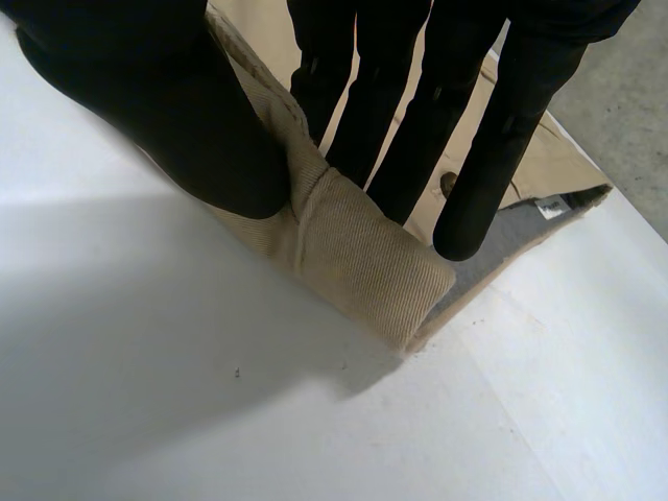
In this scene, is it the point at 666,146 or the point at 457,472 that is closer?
the point at 457,472

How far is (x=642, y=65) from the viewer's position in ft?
1.771

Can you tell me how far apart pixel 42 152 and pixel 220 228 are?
56mm

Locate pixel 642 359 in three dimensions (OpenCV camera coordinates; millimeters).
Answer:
(203, 73, 265)

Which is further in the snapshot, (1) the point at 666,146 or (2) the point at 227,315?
(1) the point at 666,146

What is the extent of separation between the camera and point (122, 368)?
100 mm

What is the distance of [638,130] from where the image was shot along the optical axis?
1.817 ft

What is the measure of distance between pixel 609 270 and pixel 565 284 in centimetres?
9.9

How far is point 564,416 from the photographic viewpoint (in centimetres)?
18.3

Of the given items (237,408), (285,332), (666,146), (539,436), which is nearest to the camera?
(237,408)

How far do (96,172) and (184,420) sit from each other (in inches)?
3.11

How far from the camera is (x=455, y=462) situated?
0.444ft

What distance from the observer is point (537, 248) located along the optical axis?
0.276 meters

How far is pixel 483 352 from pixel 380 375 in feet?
0.207

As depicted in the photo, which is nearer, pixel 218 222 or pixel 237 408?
pixel 237 408

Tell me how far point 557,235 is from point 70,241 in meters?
0.319

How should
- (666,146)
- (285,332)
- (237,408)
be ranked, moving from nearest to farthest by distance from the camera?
(237,408)
(285,332)
(666,146)

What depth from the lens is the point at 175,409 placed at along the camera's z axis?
10.0cm

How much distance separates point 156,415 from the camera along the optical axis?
0.320 feet

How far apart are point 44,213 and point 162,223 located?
0.100 feet

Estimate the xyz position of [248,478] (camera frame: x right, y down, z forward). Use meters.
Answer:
(-0.020, 0.056, 0.099)

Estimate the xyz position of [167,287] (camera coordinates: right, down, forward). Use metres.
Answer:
(-0.046, 0.012, 0.117)

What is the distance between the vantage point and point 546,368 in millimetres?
197
